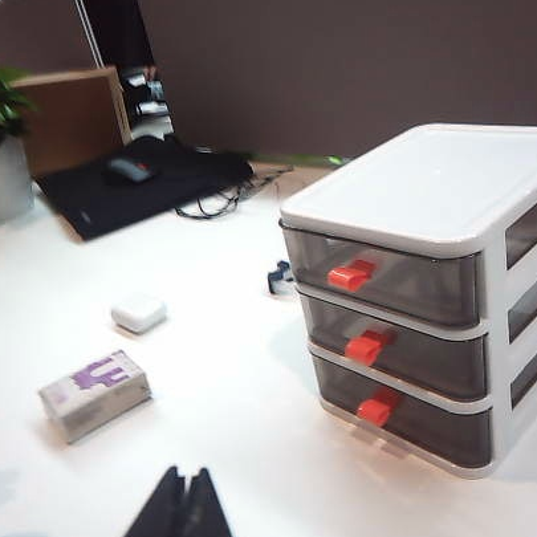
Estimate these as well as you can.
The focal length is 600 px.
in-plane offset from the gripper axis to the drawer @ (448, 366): right: 12 centimeters and down: 14 centimeters
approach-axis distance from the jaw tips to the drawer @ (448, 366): 19 centimeters
